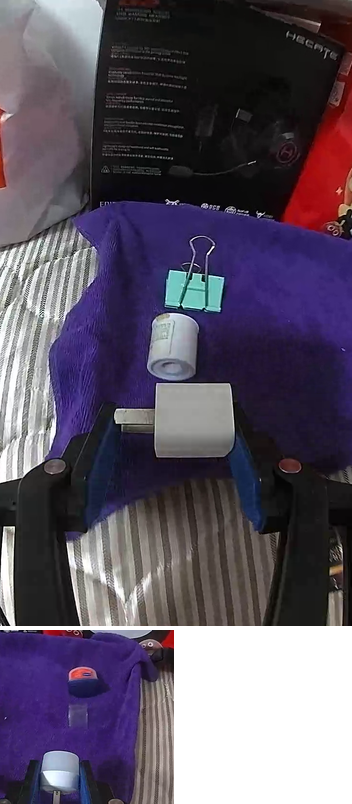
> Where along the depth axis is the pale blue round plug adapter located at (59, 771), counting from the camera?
4.1 in.
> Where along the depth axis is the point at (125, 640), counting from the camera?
9.1 in.
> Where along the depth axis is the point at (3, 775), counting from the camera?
6.9 in.
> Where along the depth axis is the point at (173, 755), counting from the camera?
7.8 in.
